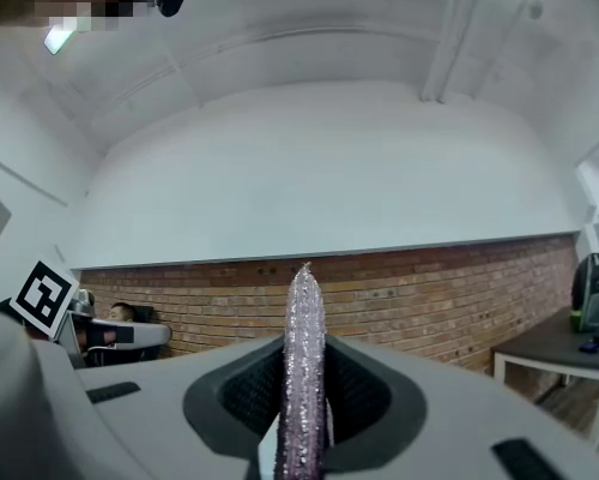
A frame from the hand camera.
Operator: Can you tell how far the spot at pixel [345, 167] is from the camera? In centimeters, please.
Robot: roughly 103.2 centimeters
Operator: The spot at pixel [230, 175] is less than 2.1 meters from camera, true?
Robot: yes
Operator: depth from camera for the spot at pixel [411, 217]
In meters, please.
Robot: roughly 0.874 meters
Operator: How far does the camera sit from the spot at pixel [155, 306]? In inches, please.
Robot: roughly 41.1 inches
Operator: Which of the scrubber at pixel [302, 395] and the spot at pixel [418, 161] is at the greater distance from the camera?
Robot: the spot at pixel [418, 161]
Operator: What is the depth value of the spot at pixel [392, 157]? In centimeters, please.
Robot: roughly 101.9 centimeters
